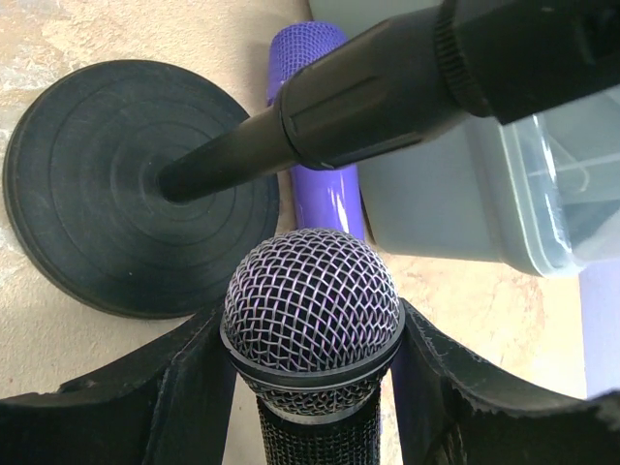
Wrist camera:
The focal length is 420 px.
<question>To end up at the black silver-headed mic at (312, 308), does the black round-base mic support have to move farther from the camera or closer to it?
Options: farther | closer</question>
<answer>closer</answer>
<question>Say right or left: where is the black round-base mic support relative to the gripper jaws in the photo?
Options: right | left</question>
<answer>left</answer>
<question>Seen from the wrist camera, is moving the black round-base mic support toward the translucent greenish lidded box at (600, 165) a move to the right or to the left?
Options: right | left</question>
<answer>right</answer>
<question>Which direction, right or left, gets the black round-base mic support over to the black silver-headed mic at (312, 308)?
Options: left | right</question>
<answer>right</answer>
